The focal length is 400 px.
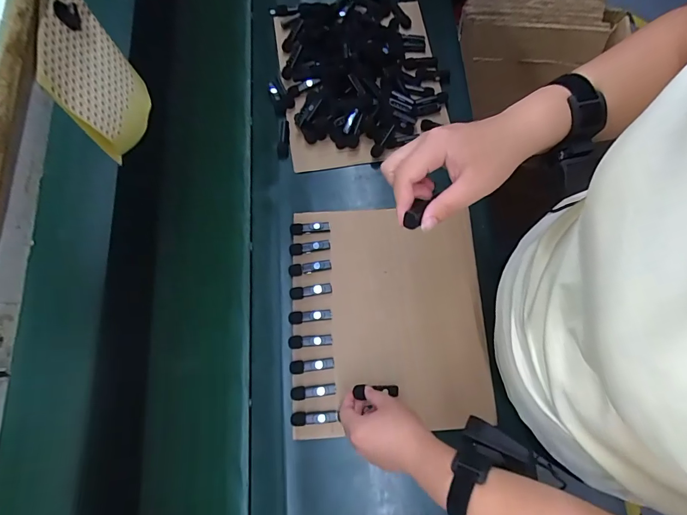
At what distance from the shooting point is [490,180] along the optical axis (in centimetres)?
31.4

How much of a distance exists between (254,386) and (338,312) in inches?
6.81

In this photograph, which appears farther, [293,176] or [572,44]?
[572,44]

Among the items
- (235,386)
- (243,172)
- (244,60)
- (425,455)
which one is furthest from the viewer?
(244,60)

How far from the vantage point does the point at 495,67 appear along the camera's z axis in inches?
35.17

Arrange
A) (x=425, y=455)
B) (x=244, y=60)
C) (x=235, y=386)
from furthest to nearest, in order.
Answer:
(x=244, y=60) > (x=235, y=386) > (x=425, y=455)

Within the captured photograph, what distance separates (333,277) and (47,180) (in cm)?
46.2

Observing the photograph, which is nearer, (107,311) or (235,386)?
(235,386)

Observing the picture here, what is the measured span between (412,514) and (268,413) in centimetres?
25.4

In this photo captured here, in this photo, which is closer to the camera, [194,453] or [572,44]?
[194,453]

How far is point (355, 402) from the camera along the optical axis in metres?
0.514

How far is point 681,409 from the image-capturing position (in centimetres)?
18.1

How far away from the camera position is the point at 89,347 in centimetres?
73.1

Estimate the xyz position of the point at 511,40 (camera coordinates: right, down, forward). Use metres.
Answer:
(0.380, -0.488, 0.861)

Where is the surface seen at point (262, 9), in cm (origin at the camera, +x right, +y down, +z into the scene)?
(-16.0, -50.2, 81.9)

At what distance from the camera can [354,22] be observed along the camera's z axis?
2.462 feet

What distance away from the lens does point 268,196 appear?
27.84 inches

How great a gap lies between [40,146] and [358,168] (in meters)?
0.495

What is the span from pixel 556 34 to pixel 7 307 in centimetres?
103.7

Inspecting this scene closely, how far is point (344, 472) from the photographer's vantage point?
561 millimetres

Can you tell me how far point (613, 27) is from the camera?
82.6 centimetres

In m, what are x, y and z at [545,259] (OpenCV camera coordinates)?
(0.201, 0.002, 0.376)

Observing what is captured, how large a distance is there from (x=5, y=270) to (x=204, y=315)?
56.4 centimetres
